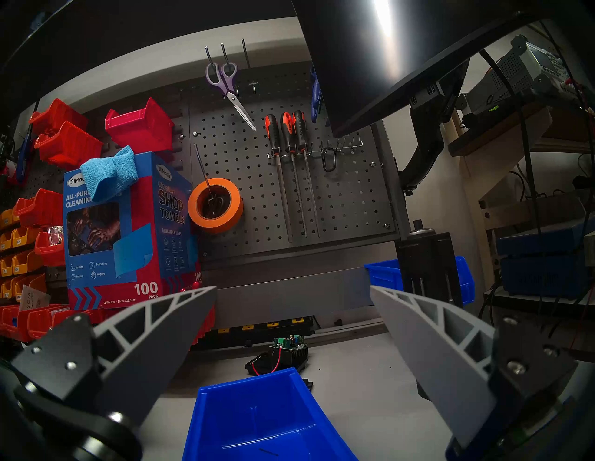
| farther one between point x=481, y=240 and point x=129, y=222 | point x=481, y=240 |
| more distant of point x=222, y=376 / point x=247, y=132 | point x=247, y=132 |
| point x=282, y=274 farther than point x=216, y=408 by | 11.6 inches |
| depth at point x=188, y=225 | 17.9 inches |
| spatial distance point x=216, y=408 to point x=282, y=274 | 12.3 inches |
